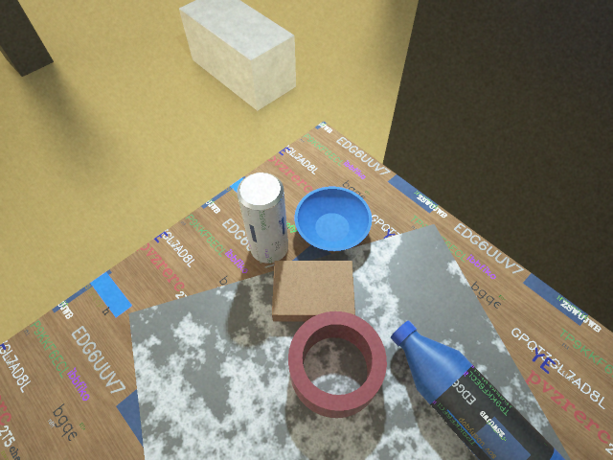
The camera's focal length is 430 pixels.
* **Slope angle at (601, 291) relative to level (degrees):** 90
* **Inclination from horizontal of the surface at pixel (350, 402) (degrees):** 0
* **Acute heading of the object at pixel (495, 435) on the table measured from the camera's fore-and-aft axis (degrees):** 38
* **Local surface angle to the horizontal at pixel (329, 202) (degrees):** 41
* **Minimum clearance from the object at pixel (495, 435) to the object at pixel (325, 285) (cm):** 5
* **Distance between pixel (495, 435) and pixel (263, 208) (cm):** 32
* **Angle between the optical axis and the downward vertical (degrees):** 32
